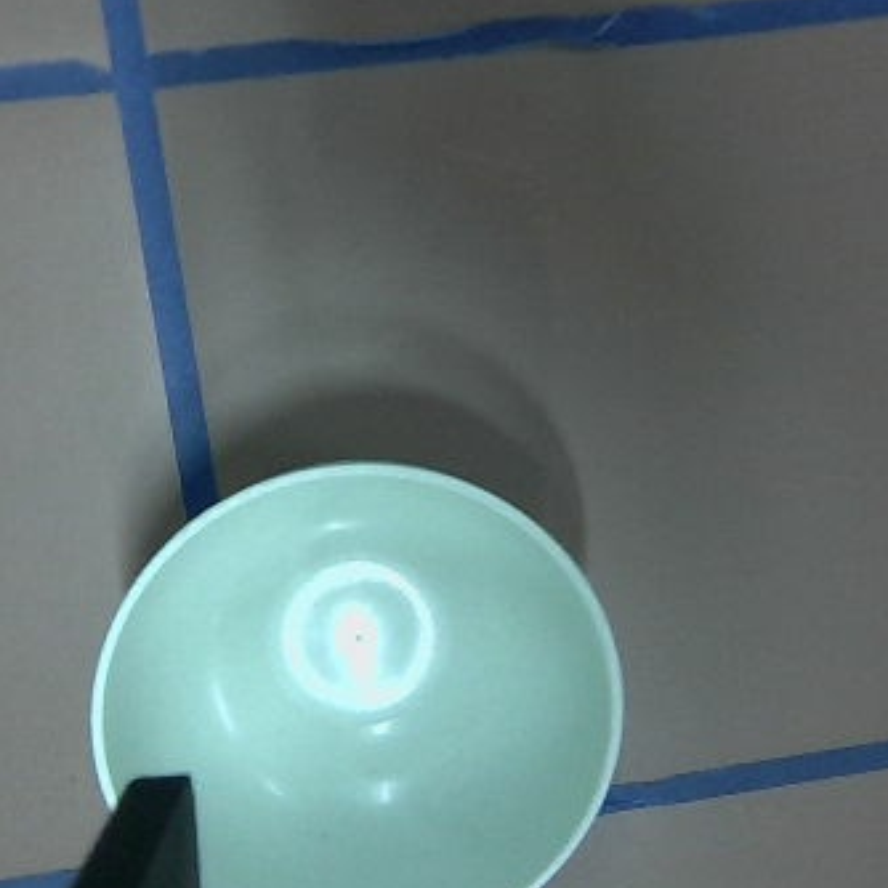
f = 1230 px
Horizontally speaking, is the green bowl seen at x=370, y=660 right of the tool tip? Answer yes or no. No
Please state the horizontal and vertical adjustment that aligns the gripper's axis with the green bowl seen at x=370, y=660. Left: 0.043 m; down: 0.054 m
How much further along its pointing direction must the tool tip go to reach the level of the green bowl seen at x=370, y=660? Roughly 0.192 m
